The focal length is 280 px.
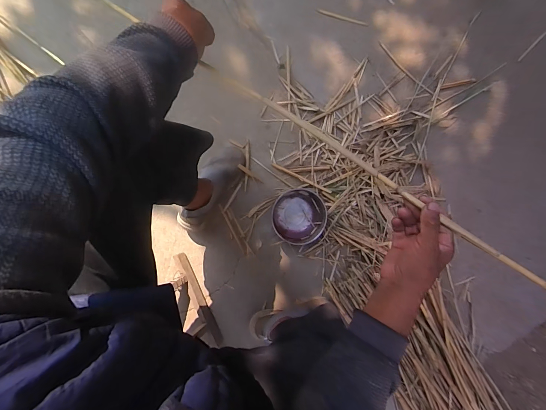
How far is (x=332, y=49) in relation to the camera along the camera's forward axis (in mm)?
860

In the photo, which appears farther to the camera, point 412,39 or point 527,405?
point 527,405

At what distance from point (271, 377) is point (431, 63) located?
3.042 ft

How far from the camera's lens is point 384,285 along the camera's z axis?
377mm

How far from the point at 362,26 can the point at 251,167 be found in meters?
0.538

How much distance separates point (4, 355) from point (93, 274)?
0.965 feet

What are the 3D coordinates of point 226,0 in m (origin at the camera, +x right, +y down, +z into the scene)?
(-0.137, -0.599, 0.843)

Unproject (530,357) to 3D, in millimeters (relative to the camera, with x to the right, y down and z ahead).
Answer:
(921, 544, 989)

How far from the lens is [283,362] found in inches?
17.84

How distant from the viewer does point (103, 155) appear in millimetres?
283

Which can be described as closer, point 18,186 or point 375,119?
point 18,186

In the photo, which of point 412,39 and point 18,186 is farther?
point 412,39

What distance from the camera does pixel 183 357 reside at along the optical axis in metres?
0.263

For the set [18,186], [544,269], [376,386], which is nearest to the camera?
[18,186]

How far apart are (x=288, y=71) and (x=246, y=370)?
2.598 feet

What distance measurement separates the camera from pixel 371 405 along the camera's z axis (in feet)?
1.123

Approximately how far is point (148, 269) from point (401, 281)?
1.281 feet

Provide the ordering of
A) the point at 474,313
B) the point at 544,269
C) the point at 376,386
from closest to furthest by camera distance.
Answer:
1. the point at 376,386
2. the point at 544,269
3. the point at 474,313

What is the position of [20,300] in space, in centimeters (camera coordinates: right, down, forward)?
(-12.6, 4.8, 14.5)

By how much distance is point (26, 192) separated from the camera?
19.4cm

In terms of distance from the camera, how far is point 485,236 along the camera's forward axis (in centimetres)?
90.5

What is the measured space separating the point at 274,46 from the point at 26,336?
0.910m

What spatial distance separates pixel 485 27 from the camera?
0.830 metres
